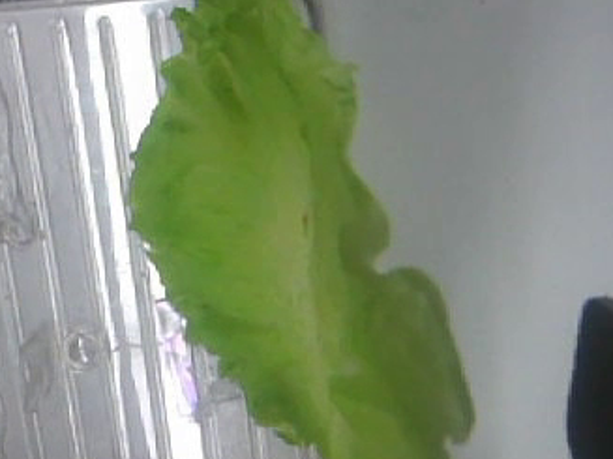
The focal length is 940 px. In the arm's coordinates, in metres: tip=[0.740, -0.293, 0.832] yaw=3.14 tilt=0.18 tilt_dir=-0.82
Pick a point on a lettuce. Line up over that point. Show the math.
Lettuce: pixel (280, 287)
Spot straight below the gripper: (269, 209)
Gap right in the image ≈ 0.002 m
Gap up in the image ≈ -0.018 m
Image right, in the arm's axes = (cos(yaw), sin(yaw)) = (cos(3.14), sin(3.14)) = (-1.000, 0.002)
Image up, in the arm's axes = (-sin(yaw), cos(yaw)) = (-0.002, -1.000)
Move = gap right × image right + gap up × image up = 0.002 × (-1.000, 0.002) + (-0.018) × (-0.002, -1.000) = (-0.002, 0.018) m
New position = tip + move = (0.740, -0.293) + (-0.002, 0.018) = (0.738, -0.275) m
Length of the move = √((-0.002)² + 0.018²) = 0.018 m
Lined up already (within 0.02 m)? 0.018 < 0.02, so yes
